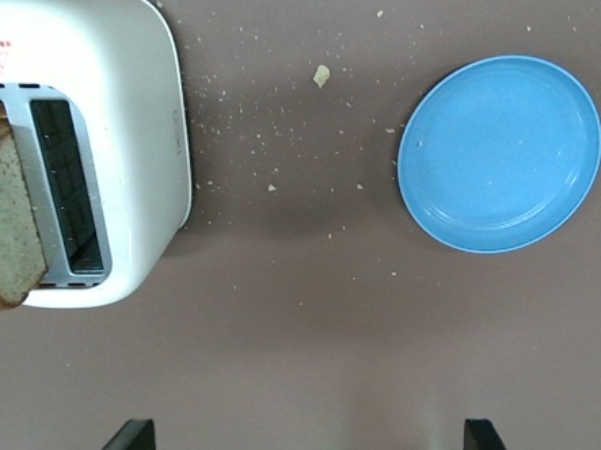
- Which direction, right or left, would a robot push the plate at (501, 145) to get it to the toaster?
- left
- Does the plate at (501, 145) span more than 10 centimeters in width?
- yes
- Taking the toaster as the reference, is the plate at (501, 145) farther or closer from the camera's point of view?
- farther
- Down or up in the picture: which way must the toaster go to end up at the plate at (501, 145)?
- down
